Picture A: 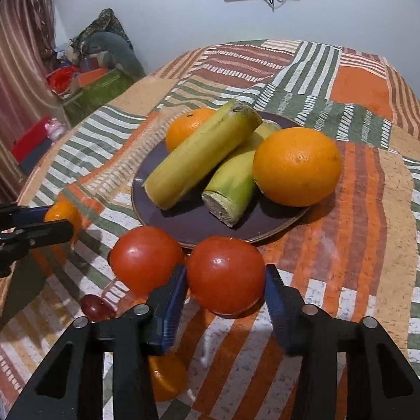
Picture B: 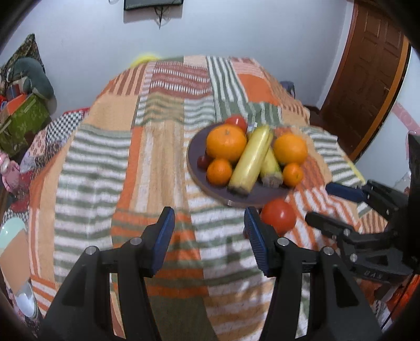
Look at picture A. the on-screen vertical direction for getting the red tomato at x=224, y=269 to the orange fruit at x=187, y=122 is up
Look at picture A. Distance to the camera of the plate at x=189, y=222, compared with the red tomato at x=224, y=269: farther.
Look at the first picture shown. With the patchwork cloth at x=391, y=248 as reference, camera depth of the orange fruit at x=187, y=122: farther.
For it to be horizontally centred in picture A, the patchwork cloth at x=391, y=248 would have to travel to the left.
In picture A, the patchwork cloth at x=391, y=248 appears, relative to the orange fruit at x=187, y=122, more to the right.
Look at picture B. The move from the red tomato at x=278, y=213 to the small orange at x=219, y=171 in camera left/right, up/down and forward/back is 6.7 centimetres left, 5.0 centimetres up and 4.9 centimetres forward.
